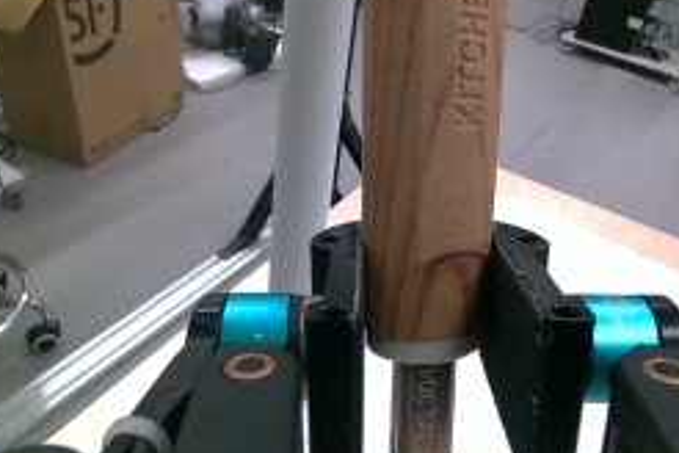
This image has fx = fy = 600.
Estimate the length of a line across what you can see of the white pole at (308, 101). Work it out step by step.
Real size ≈ 1.8 cm
Edges: (279, 99), (342, 105)
Apparent size = √((342 − 279)² + (105 − 99)²) = 63 px
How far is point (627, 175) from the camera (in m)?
2.137
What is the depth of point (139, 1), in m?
1.718
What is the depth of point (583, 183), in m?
2.048
